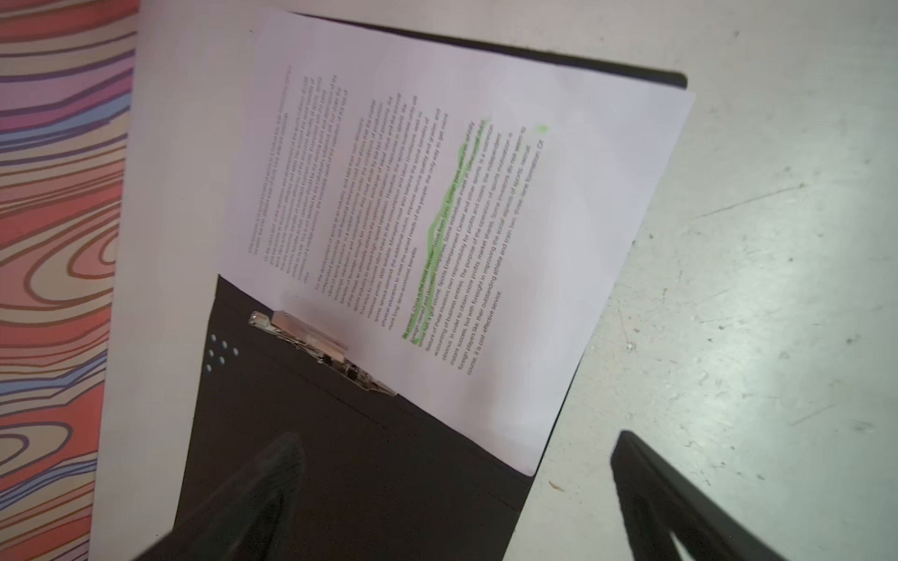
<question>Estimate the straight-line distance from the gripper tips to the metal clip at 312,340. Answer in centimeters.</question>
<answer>18.9 cm away.</answer>
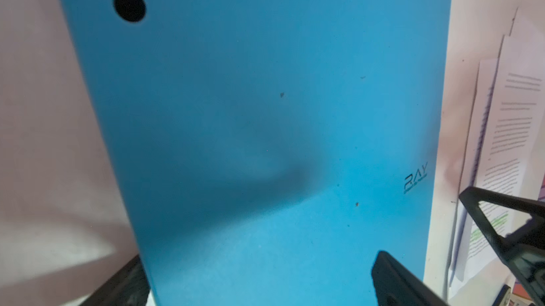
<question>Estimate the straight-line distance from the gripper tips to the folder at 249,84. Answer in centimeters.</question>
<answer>7.4 cm away.</answer>
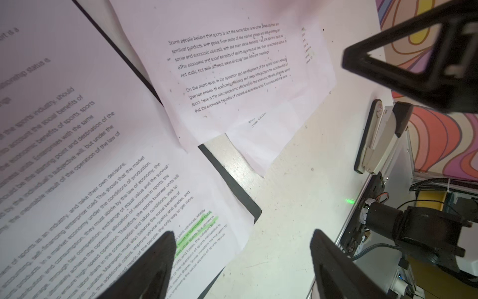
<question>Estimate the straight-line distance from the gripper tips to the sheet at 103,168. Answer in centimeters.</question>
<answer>11.9 cm away.</answer>
